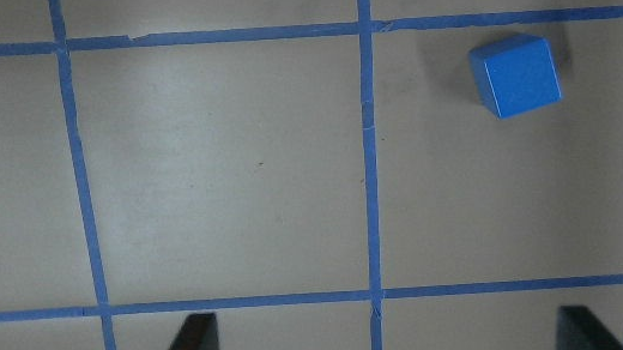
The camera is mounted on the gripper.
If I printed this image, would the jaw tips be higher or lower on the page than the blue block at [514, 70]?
lower
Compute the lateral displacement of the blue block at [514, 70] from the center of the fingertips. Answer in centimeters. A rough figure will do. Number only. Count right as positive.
+11
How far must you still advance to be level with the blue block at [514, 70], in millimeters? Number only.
259
